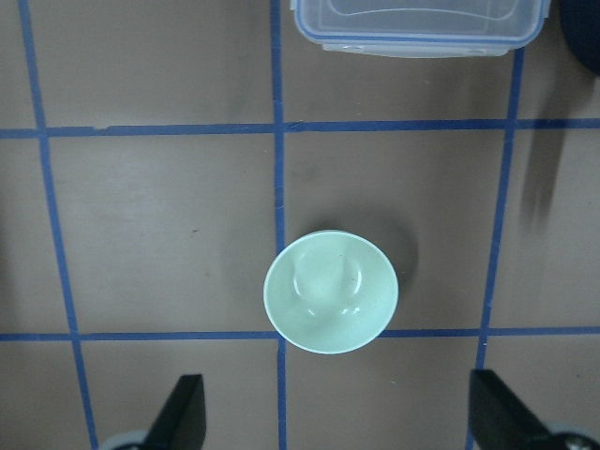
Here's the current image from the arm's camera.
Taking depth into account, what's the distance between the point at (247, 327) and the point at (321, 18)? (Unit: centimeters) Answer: I get 34.0 cm.
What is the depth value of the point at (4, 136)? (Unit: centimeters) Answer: Approximately 45.3 cm.
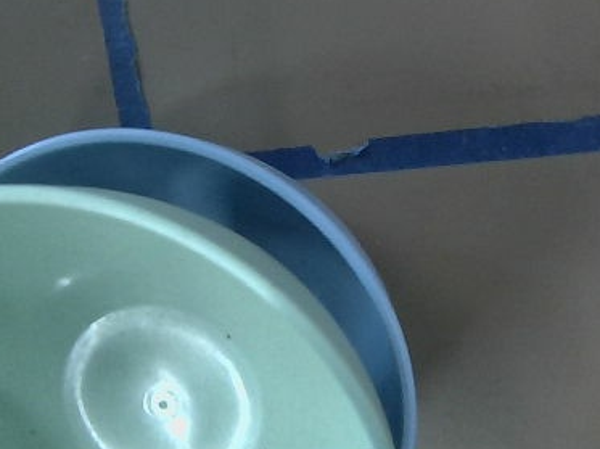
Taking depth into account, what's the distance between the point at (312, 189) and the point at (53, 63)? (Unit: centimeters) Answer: I get 8.8 cm.
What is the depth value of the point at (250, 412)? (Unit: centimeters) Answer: Approximately 21.0 cm.
